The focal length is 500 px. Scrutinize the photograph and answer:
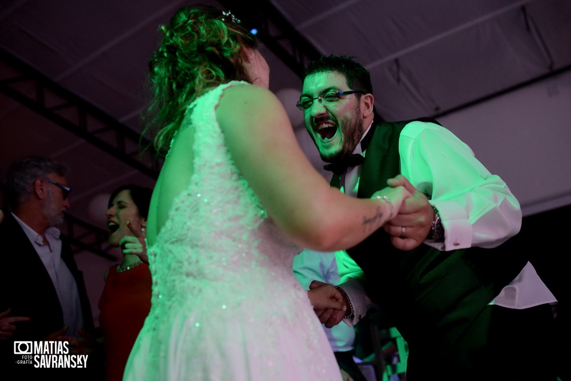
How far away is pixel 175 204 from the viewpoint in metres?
1.13

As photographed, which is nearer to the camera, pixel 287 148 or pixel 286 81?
pixel 287 148

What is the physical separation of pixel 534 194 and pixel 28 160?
18.5ft

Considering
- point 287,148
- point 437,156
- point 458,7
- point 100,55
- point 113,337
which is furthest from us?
point 100,55

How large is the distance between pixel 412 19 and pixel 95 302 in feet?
30.9

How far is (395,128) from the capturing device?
2.02m

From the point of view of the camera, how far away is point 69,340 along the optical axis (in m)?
2.96

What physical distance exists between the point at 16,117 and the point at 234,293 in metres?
8.11

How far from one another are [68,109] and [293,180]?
7.83 metres

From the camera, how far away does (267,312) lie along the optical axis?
40.8 inches

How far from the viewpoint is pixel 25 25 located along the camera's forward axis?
250 inches

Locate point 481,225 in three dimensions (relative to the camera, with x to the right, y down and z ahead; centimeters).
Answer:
(63, 11, 161)

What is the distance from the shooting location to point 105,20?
5.96 meters

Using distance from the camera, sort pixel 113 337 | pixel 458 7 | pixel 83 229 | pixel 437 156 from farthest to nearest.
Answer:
pixel 83 229
pixel 458 7
pixel 113 337
pixel 437 156

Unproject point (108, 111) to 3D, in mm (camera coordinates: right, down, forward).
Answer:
(-2796, -1247, 7957)

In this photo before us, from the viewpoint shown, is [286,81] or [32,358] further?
[286,81]

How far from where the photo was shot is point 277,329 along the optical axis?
103 centimetres

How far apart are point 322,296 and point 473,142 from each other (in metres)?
5.68

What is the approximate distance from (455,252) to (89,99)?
23.5 feet

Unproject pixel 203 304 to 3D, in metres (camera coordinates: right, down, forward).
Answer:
(-0.17, 0.23, 1.04)

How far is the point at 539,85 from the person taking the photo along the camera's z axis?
21.4 ft

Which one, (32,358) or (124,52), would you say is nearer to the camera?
(32,358)

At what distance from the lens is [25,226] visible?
351 cm
